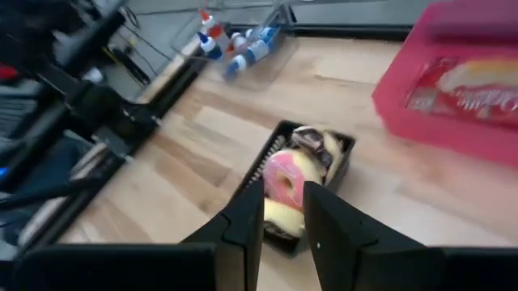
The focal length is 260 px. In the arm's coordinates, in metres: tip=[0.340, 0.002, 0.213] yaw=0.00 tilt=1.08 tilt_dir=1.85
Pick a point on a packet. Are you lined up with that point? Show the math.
Packet: at (472, 85)
Where the gripper would land if it went straight down: (371, 285)
Offset right in the picture ≈ 0.178 m
Offset up in the picture ≈ 0.218 m
Picture right, in the arm's axes = (cos(yaw), sin(yaw)) = (cos(0.00), sin(0.00)) = (1.000, 0.000)
Picture up, in the arm's axes = (-sin(yaw), cos(yaw)) = (0.000, 1.000)
Move = offset right × picture right + offset up × picture up = 0.178 × (1.000, 0.000) + 0.218 × (0.000, 1.000) = (0.178, 0.218) m
Goal = tip + move = (0.340, 0.002) + (0.178, 0.218) = (0.518, 0.220) m
Length of the move = √(0.178² + 0.218²) = 0.281 m
Lined up (within 0.02 m)? 0.281 ≥ 0.02, so no
